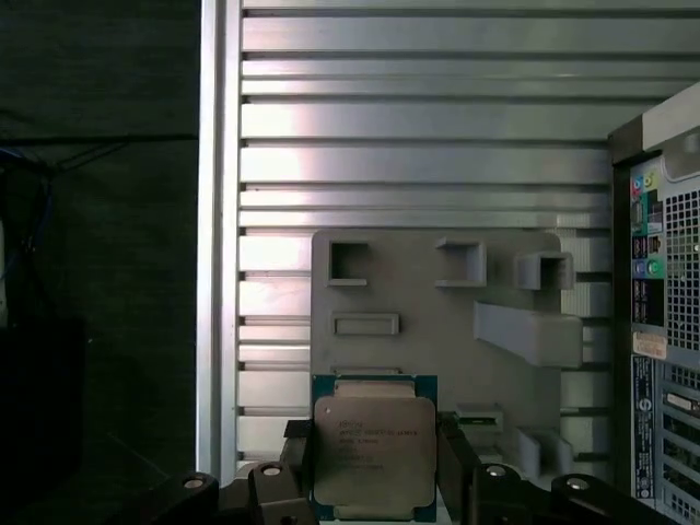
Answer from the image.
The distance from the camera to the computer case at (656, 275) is 34 cm.
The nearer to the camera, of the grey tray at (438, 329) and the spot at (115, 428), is the grey tray at (438, 329).
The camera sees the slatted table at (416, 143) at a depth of 39 cm.
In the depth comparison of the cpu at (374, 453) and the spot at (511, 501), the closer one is the spot at (511, 501).
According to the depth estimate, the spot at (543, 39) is 39 cm from the camera.
